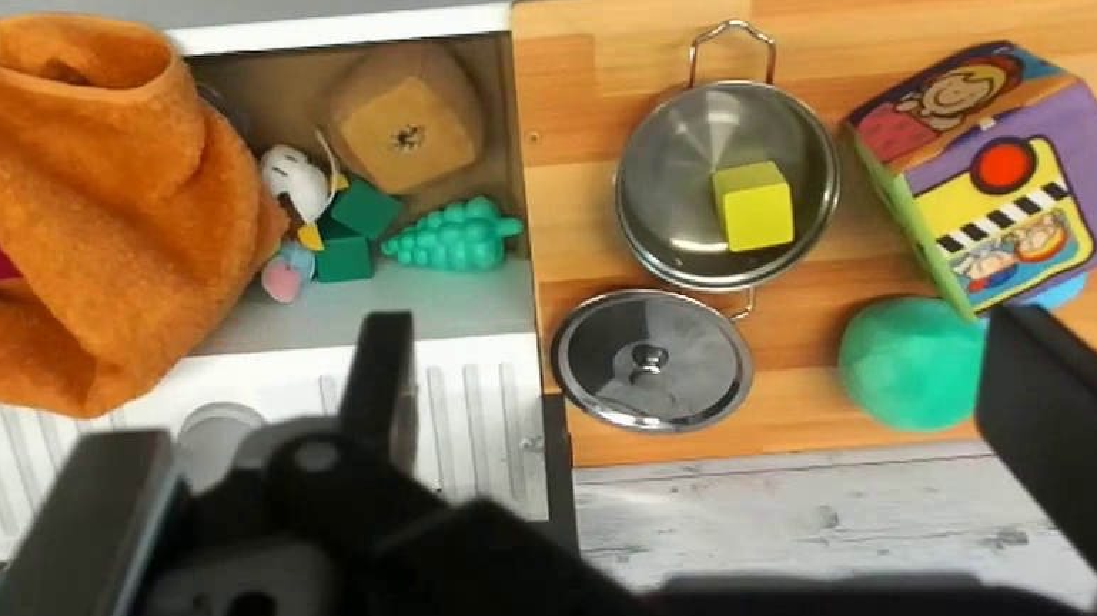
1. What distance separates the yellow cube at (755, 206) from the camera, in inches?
18.4 in
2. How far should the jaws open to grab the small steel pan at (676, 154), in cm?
10.2 cm
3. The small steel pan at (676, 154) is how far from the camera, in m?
0.483 m
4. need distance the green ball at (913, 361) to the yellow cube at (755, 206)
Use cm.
9.9 cm
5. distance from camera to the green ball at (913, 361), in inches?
18.4 in
